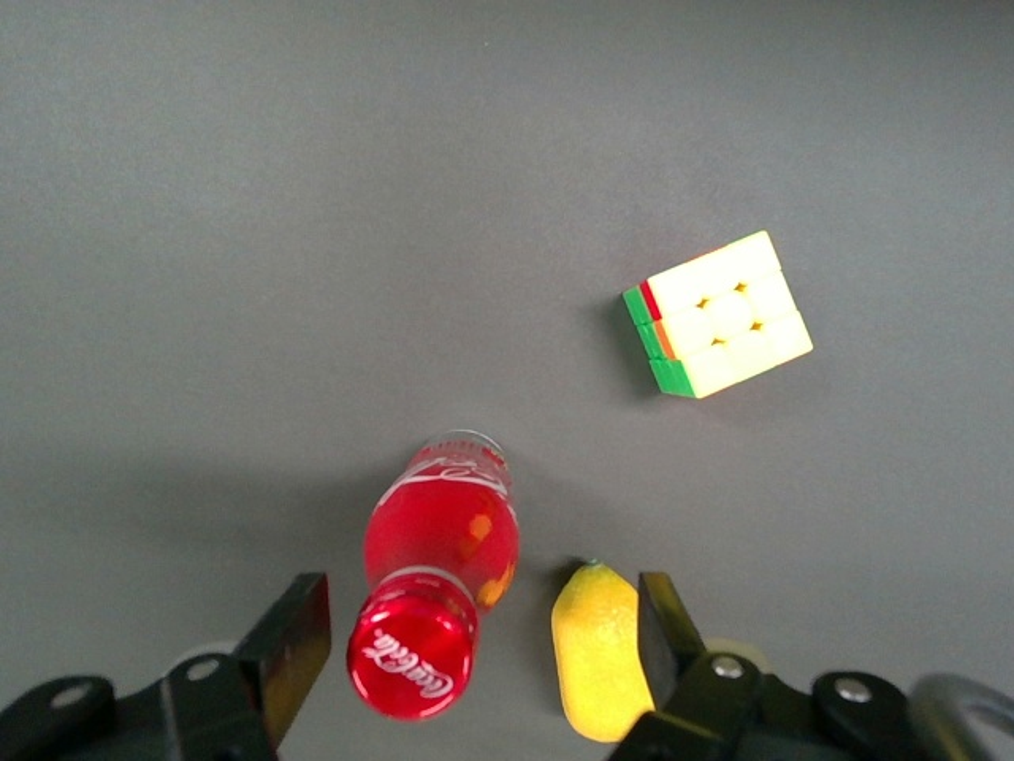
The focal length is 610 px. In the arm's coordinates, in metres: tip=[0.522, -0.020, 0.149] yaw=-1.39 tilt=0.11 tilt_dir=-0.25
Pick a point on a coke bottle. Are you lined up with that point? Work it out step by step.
Coke bottle: pixel (436, 577)
Spot straight below the gripper: (476, 591)
Gap right in the picture ≈ -0.009 m
Gap up in the picture ≈ 0.009 m
Picture right, in the arm's axes = (cos(yaw), sin(yaw)) = (cos(-1.39), sin(-1.39)) = (0.180, -0.984)
Picture up, in the arm's axes = (-sin(yaw), cos(yaw)) = (0.984, 0.180)
Move = gap right × picture right + gap up × picture up = -0.009 × (0.180, -0.984) + 0.009 × (0.984, 0.180) = (0.007, 0.010) m
New position = tip + move = (0.522, -0.020) + (0.007, 0.010) = (0.529, -0.010) m
Length of the move = √(0.007² + 0.010²) = 0.012 m
Lined up (within 0.02 m)? 0.012 < 0.02, so yes
